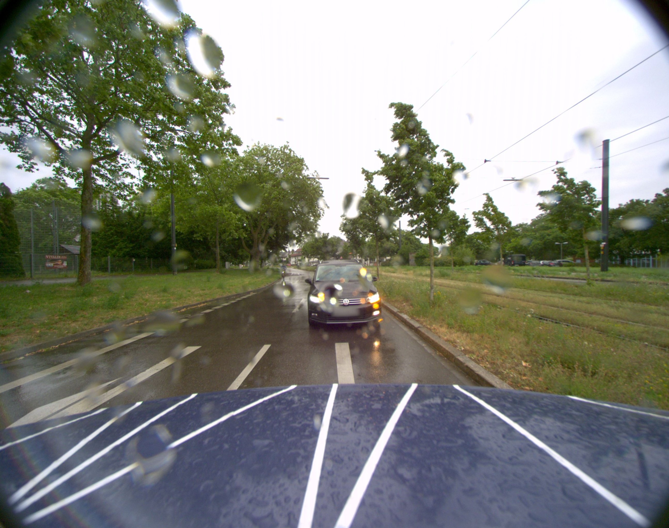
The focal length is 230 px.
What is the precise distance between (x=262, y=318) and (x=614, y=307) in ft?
38.5

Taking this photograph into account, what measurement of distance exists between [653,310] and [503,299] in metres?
3.73

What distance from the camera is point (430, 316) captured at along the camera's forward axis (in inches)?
227

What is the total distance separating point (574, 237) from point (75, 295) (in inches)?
865

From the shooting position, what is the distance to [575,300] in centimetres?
914

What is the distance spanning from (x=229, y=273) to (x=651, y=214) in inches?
1792

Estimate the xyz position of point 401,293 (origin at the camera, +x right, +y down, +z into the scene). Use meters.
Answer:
(2.66, 1.06, 9.51)

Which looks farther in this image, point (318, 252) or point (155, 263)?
point (318, 252)

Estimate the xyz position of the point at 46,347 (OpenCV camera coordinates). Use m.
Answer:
(-6.01, 1.68, 4.88)

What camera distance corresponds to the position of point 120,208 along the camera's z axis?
21.2m

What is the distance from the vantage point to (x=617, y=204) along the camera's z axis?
3496 centimetres

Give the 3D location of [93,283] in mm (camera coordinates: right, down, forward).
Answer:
(-10137, 721, 9822)

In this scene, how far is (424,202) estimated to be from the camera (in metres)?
6.29

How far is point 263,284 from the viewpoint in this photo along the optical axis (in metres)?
17.4

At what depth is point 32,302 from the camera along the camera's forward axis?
753 centimetres

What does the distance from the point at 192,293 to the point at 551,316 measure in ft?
46.3

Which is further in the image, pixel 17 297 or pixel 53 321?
pixel 17 297

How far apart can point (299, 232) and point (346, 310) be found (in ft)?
112

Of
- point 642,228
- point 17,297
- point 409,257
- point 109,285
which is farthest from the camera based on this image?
point 409,257

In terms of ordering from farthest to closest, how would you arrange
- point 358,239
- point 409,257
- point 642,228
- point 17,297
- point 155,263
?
point 409,257
point 642,228
point 155,263
point 358,239
point 17,297

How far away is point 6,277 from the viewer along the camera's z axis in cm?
1312

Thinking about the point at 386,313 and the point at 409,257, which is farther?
the point at 409,257

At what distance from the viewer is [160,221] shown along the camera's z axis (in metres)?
25.2
